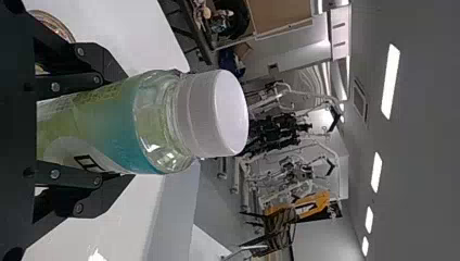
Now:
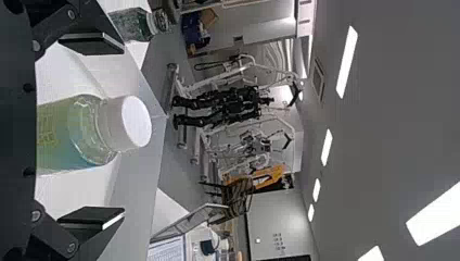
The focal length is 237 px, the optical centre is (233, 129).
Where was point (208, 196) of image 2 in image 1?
[250, 226]
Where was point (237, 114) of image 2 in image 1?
[275, 142]
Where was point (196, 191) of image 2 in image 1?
[237, 222]
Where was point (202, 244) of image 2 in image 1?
out of view
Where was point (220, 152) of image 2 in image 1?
[260, 181]
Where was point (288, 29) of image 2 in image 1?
[322, 53]
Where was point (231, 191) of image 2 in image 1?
[273, 222]
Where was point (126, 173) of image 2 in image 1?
[163, 221]
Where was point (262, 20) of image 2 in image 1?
[295, 46]
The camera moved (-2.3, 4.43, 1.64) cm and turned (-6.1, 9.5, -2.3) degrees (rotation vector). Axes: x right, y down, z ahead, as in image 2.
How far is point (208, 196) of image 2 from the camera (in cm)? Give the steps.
In image 1: (250, 226)
Lens distortion: small
Without the rotation = (250, 226) rotated by (6.1, -9.5, 2.3) degrees = (207, 198)
Parallax in y = 198 − 196 = 2 px, too small to triangulate
Estimated depth ≈ 428.0 cm
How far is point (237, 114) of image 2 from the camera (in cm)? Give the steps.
In image 1: (275, 142)
Lens distortion: small
Without the rotation = (275, 142) rotated by (6.1, -9.5, 2.3) degrees = (235, 118)
Parallax in y = 118 − 114 = 4 px, too small to triangulate
Estimated depth ≈ 321.4 cm
